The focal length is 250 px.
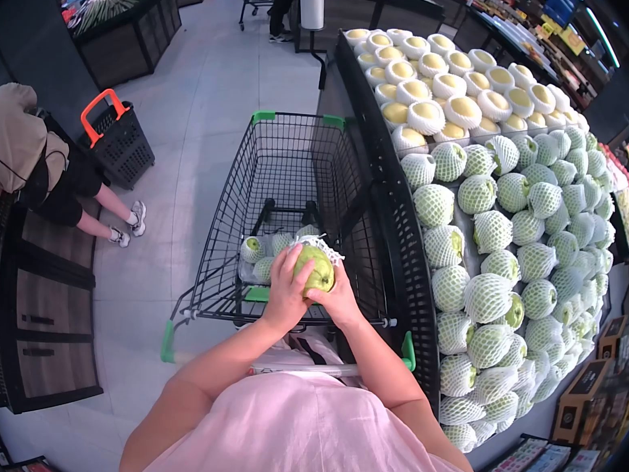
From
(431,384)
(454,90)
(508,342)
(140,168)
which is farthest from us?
(140,168)

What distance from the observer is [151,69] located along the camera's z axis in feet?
6.275

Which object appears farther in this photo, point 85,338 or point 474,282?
point 85,338

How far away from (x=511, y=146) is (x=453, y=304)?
421mm

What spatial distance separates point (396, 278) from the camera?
588 mm

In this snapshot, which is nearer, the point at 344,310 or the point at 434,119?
the point at 344,310

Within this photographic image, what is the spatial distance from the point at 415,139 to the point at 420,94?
0.152m

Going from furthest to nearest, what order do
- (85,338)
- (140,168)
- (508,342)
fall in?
(140,168) → (85,338) → (508,342)

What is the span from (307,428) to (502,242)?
0.536 m

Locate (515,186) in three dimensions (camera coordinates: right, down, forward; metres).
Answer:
(0.490, -0.119, 0.448)

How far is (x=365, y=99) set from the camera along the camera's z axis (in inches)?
28.43

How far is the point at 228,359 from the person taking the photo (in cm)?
35.5

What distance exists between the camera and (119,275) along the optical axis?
1264mm

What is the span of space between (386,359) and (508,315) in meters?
0.288

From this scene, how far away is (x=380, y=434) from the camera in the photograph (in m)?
0.224

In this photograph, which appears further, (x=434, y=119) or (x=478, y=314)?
(x=434, y=119)

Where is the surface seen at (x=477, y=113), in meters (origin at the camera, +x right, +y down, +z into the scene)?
(0.438, -0.323, 0.495)

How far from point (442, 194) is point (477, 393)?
0.449 m

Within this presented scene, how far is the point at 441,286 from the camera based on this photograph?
1.470 feet

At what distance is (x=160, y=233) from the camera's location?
1.392 m

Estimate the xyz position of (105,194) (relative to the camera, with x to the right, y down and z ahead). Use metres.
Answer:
(-1.160, -0.234, 1.010)

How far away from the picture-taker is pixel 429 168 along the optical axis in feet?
1.710

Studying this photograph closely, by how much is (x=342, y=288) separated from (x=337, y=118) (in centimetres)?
68.1
